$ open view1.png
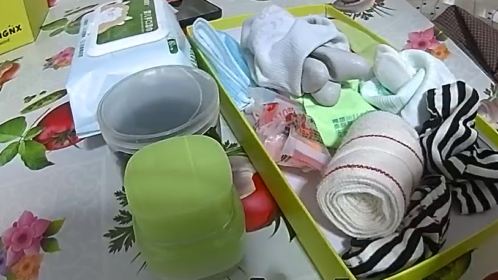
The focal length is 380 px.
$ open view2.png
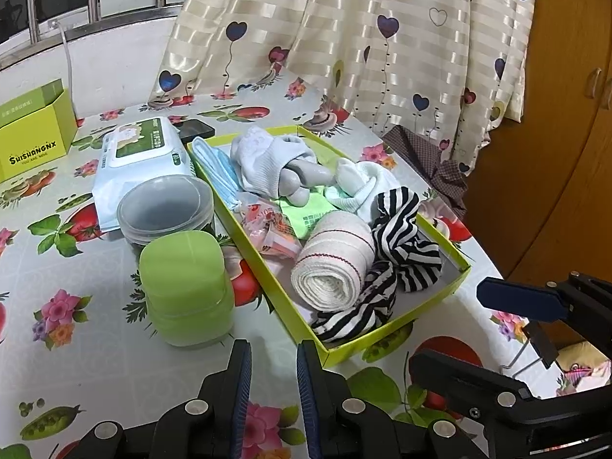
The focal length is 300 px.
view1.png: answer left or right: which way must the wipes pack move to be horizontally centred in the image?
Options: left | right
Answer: right
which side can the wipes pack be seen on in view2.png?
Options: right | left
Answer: left
